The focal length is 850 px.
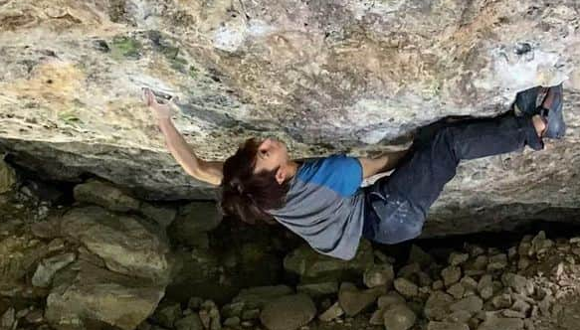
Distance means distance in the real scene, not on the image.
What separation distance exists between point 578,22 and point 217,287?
3.16 metres

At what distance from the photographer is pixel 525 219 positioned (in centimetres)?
506

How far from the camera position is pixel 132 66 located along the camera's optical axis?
3.01 meters

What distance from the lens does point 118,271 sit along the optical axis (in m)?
4.70

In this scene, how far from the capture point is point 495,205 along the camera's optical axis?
481 cm

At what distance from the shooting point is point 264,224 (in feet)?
17.7

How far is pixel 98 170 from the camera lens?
4867 millimetres

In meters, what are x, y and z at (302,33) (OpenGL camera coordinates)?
(0.04, 0.42, -2.72)

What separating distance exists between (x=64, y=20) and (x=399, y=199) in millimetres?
1403

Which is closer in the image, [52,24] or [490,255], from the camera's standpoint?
[52,24]

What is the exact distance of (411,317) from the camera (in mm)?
4547

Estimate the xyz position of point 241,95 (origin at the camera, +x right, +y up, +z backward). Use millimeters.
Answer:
(-172, 248, -3084)

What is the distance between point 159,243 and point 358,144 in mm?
1850

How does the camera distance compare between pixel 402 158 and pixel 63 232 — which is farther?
pixel 63 232

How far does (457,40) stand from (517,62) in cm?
25

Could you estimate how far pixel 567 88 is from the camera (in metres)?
3.11

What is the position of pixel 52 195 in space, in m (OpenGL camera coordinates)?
(-1.33, -0.17, -4.99)

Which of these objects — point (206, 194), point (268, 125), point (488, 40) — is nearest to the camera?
point (488, 40)

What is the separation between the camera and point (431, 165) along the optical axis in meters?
3.25

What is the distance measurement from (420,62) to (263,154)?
0.63 meters

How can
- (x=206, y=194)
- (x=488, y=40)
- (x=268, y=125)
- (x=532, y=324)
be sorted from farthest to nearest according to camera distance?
(x=206, y=194) → (x=532, y=324) → (x=268, y=125) → (x=488, y=40)

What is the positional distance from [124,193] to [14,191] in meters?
0.58

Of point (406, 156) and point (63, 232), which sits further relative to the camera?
point (63, 232)
